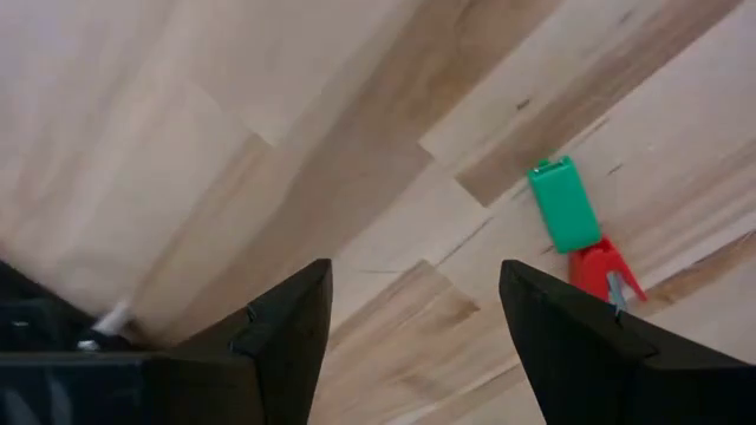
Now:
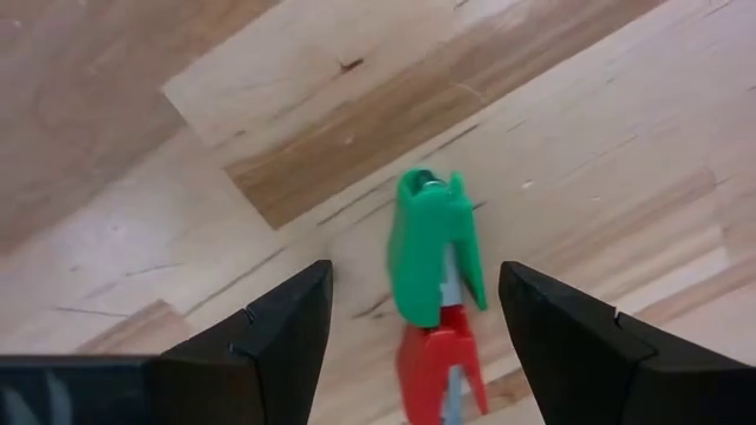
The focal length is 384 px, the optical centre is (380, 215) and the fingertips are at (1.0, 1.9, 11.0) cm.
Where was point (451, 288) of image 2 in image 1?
[597, 227]
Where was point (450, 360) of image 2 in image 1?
[606, 268]
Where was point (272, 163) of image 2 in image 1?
[481, 169]
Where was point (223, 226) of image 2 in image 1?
[455, 210]
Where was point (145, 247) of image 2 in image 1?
[413, 230]
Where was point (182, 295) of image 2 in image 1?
[434, 254]
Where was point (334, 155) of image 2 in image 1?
[517, 156]
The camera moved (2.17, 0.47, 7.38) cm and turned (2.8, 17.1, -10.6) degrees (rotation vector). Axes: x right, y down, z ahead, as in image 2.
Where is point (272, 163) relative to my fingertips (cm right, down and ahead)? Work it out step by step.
Same point in image 1: (481, 169)
Lens distortion: small
With the camera's turn undone = (481, 169) rotated by (-2.8, -17.1, 10.6) degrees = (369, 197)
Shift in x = 369 − 272 = 97 px
Pixels from centre = 369 − 380 = -11 px
Depth = (focal length × move right − pixels from centre × move ahead) ÷ shift = (384 × 2.17 − (-11) × 7.38) ÷ 97 = (833.28 − (-81.18)) ÷ 97 = 914.46 ÷ 97 = 9.4 cm
Right of the camera = (x − centre x) × depth ÷ focal length = (272 − 380) × 9.4 ÷ 384 = -2.6 cm
Down from the camera = (y − centre y) × depth ÷ focal length = (163 − 215) × 9.4 ÷ 384 = -1.3 cm
From the fingertips = (right, down, depth) − fingertips = (-2.6, -1.3, 9.4) − (1.0, 1.9, 11.0) = (-3.6, -3.2, -1.6) cm
Would the fingertips close on that exact spot? no
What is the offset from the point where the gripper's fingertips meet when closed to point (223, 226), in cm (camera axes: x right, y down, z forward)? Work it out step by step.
Same point in image 1: (455, 210)
Lens distortion: small
With the camera's turn undone = (455, 210) rotated by (-2.8, -17.1, 10.6) degrees = (338, 232)
Shift in x = 338 − 223 = 115 px
Pixels from centre = 338 − 380 = -42 px
Depth = (focal length × move right − pixels from centre × move ahead) ÷ shift = (384 × 2.17 − (-42) × 7.38) ÷ 115 = (833.28 − (-309.96)) ÷ 115 = 1143.24 ÷ 115 = 9.9 cm
Right of the camera = (x − centre x) × depth ÷ focal length = (223 − 380) × 9.9 ÷ 384 = -4.0 cm
Down from the camera = (y − centre y) × depth ÷ focal length = (226 − 215) × 9.9 ÷ 384 = 0.3 cm
From the fingertips = (right, down, depth) − fingertips = (-4.0, 0.3, 9.9) − (1.0, 1.9, 11.0) = (-5.0, -1.6, -1.1) cm
Would the fingertips close on that exact spot? no
